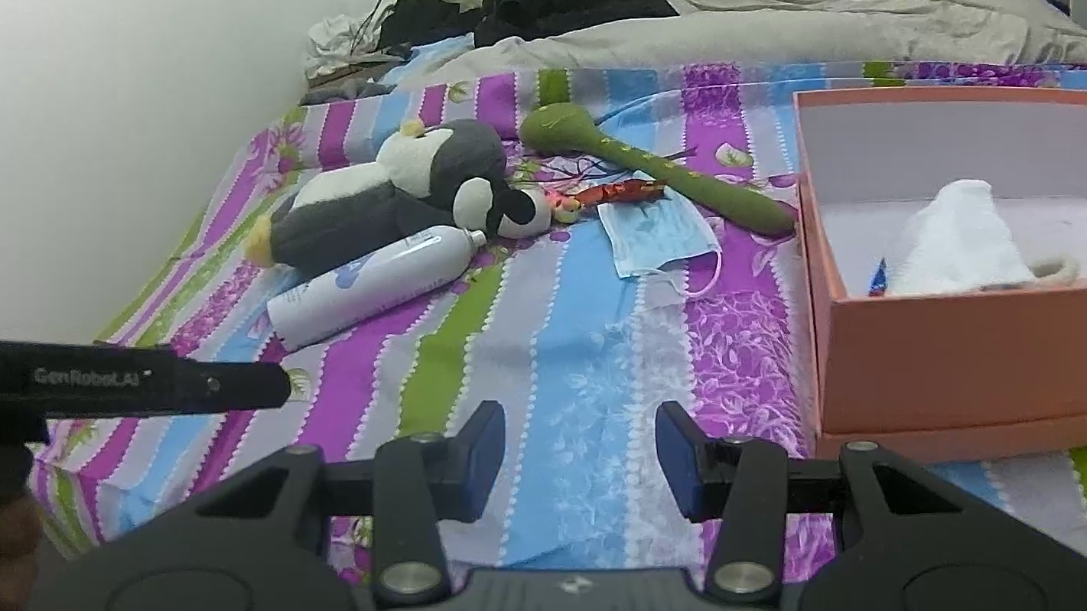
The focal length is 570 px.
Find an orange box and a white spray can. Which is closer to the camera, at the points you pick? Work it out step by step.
Orange box: pixel (976, 357), depth ≈ 22.1 cm
White spray can: pixel (375, 288), depth ≈ 52.9 cm
Comparison: 22.1 < 52.9
Closer: orange box
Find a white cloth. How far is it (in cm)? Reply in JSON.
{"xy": [961, 242], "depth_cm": 31.4}
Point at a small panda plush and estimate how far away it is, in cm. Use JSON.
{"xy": [506, 208], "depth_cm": 56.5}
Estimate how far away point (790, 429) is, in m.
0.299
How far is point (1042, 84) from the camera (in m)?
0.551
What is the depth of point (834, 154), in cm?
48.2
